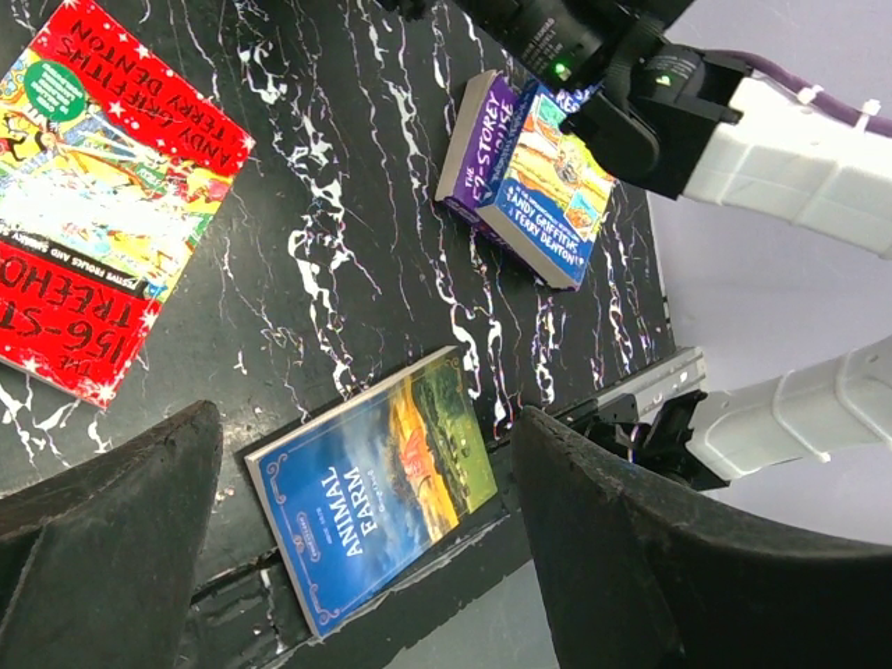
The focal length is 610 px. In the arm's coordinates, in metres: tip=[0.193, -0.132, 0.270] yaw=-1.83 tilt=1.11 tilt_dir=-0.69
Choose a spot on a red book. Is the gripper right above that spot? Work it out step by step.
Red book: at (29, 254)
Spot straight below the gripper: (96, 396)
Offset right in the image ≈ -0.036 m
Offset up in the image ≈ 0.073 m
Image right, in the arm's axes = (cos(yaw), sin(yaw)) = (cos(-1.83), sin(-1.83)) = (-0.256, -0.967)
Image up, in the arm's axes = (-sin(yaw), cos(yaw)) = (0.967, -0.256)
Move = offset right × image right + offset up × image up = -0.036 × (-0.256, -0.967) + 0.073 × (0.967, -0.256) = (0.080, 0.016) m
Goal = tip + move = (0.193, -0.132) + (0.080, 0.016) = (0.273, -0.116) m
Length of the move = √(0.080² + 0.016²) = 0.082 m
Lined up (within 0.02 m)? 0.082 ≥ 0.02, so no
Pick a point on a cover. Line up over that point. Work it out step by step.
Cover: at (370, 481)
Spot straight below the gripper: (96, 396)
Offset right in the image ≈ 0.202 m
Offset up in the image ≈ -0.067 m
Image right, in the arm's axes = (cos(yaw), sin(yaw)) = (cos(-1.83), sin(-1.83)) = (-0.256, -0.967)
Image up, in the arm's axes = (-sin(yaw), cos(yaw)) = (0.967, -0.256)
Move = offset right × image right + offset up × image up = 0.202 × (-0.256, -0.967) + (-0.067) × (0.967, -0.256) = (-0.117, -0.178) m
Goal = tip + move = (0.193, -0.132) + (-0.117, -0.178) = (0.076, -0.310) m
Length of the move = √((-0.117)² + (-0.178)²) = 0.213 m
Already lined up (within 0.02 m)? 0.213 ≥ 0.02, so no
